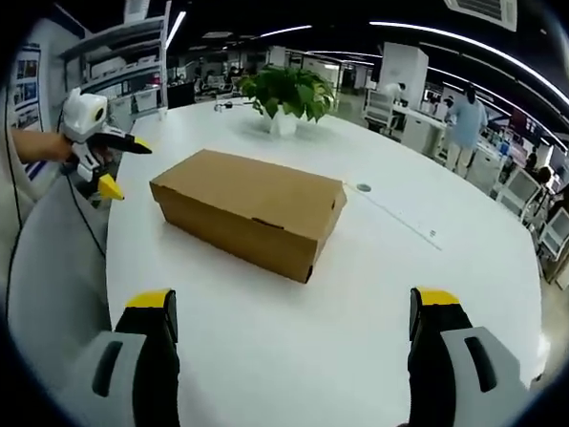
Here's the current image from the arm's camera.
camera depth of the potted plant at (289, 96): 25 in
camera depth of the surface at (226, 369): 7 in
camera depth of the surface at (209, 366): 7 in
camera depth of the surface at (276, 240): 9 in
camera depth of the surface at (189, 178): 12 in
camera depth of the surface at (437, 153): 86 in
